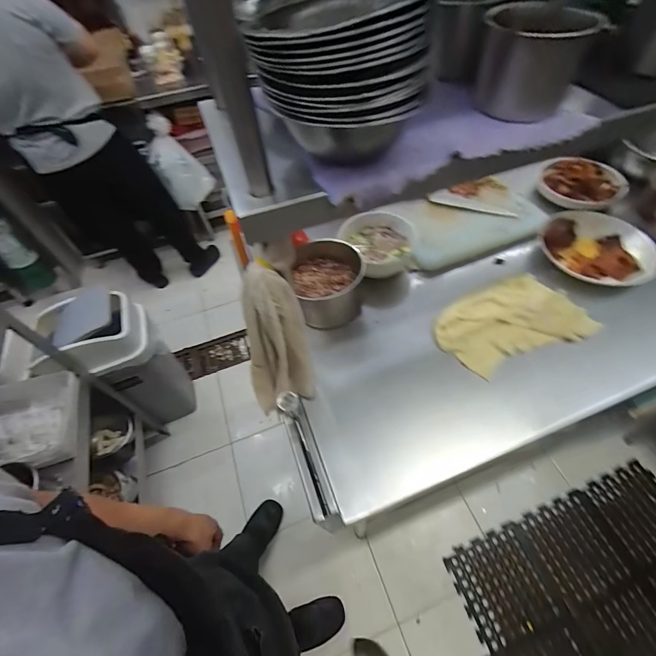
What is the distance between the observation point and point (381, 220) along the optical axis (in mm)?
887

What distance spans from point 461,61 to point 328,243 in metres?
0.393

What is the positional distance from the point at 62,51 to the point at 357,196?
1463mm

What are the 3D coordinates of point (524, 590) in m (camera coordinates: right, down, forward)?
(0.667, 0.886, 1.107)

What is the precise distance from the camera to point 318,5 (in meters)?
0.375

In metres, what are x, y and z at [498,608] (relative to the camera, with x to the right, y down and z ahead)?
(0.566, 0.931, 1.091)

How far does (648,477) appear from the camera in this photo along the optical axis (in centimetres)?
126.7

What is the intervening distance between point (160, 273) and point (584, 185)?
79.29 inches

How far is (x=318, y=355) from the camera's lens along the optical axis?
0.724 metres

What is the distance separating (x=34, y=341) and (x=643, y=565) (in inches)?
79.91

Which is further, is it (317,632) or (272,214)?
(317,632)

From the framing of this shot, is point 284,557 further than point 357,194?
Yes

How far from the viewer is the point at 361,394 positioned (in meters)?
0.719

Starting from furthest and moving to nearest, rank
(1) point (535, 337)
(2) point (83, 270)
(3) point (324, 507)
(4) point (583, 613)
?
(2) point (83, 270)
(4) point (583, 613)
(1) point (535, 337)
(3) point (324, 507)

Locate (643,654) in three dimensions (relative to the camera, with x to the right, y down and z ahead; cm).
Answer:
(96.7, 99.9, 97.9)

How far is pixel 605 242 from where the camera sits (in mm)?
846

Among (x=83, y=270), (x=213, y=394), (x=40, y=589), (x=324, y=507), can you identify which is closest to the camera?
(x=40, y=589)

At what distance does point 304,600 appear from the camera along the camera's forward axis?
113.5 centimetres

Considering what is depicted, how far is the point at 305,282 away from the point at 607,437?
1442mm

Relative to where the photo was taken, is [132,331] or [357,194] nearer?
[357,194]

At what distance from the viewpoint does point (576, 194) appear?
98.3 cm

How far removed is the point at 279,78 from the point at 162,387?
129.1cm

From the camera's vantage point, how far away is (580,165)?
947 mm
